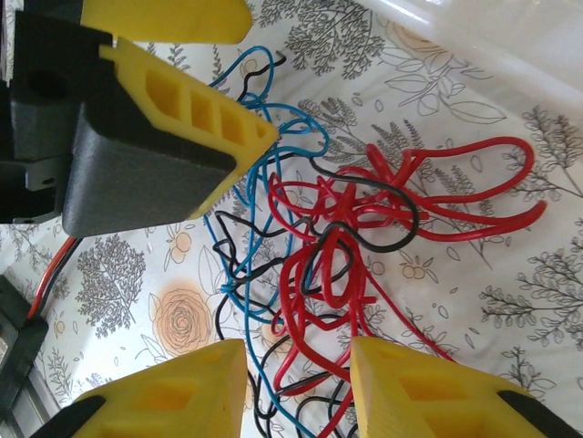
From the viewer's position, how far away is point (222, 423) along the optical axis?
0.067m

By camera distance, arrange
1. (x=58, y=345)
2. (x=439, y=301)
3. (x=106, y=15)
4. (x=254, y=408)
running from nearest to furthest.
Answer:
(x=106, y=15) → (x=439, y=301) → (x=254, y=408) → (x=58, y=345)

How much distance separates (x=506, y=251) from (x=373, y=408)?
0.313 ft

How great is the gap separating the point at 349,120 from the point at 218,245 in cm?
8.9

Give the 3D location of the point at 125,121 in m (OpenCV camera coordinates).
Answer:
(-0.034, -0.019, 0.071)

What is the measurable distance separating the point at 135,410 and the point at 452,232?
12.6cm

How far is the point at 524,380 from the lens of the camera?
0.427 feet

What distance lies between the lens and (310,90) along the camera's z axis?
0.170 meters

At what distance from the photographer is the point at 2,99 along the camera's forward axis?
7.4 centimetres

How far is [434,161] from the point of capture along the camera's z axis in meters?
0.147

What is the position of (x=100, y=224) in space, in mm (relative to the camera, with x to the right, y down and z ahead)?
(-55, 2, 101)

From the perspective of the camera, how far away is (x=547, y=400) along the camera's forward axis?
0.417ft

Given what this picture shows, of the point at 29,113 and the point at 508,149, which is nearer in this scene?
the point at 29,113

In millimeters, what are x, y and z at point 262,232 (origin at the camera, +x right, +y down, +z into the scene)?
(-15, 7, 173)

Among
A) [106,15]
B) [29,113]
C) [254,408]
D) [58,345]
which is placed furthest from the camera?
[58,345]

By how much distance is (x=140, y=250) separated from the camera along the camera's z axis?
20.6cm

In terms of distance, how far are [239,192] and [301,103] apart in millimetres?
54

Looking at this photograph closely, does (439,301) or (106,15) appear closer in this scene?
(106,15)

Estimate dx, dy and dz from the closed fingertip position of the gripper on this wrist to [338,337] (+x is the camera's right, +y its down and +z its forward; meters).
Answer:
(0.019, 0.017, 0.065)

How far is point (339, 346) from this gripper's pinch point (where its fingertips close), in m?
0.070

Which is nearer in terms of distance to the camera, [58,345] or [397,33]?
[397,33]

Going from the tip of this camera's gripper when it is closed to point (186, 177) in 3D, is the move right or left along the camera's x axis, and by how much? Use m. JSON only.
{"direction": "left", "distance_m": 0.028}

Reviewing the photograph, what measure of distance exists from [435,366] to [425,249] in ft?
0.262

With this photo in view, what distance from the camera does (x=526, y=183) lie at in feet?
0.437

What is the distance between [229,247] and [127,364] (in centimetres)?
9.8

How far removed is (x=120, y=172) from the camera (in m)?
0.078

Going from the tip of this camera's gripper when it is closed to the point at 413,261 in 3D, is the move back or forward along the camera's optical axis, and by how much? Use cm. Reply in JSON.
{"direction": "forward", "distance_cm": 5.4}
